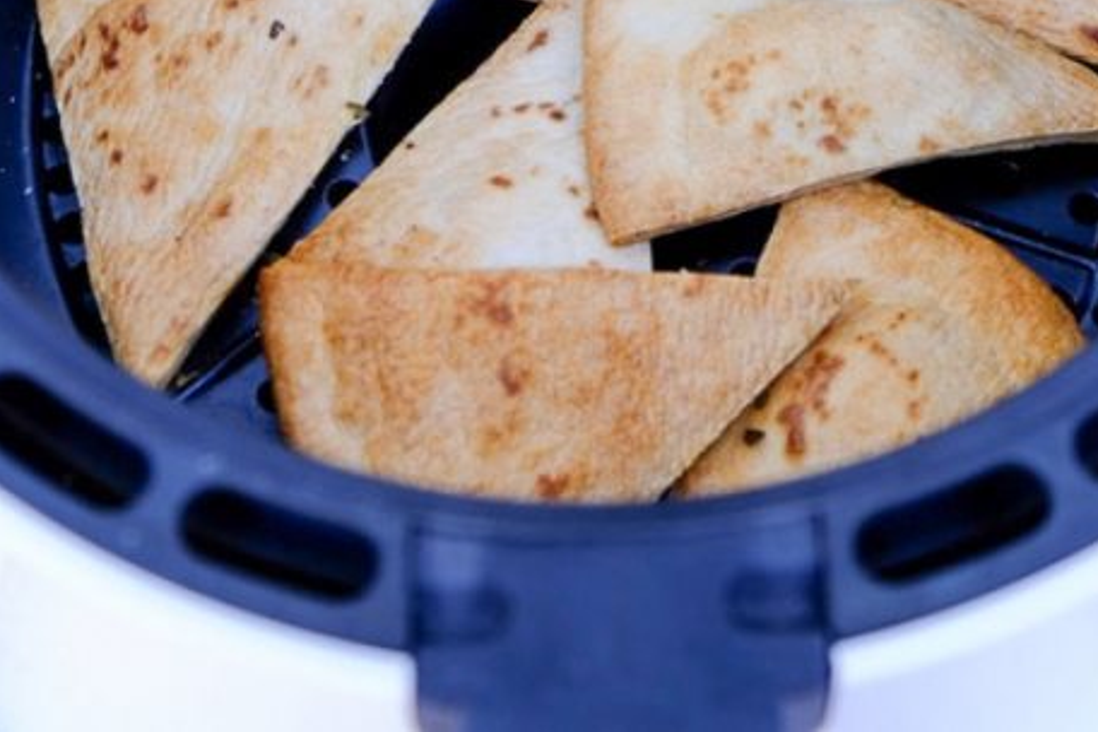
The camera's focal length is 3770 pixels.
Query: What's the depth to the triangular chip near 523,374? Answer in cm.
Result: Approximately 51.2cm.
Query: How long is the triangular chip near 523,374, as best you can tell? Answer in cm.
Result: 7.8cm or so.
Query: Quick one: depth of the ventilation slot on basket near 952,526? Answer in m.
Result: Its depth is about 0.436m.
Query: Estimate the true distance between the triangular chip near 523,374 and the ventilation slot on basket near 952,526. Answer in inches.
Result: Around 3.6in.
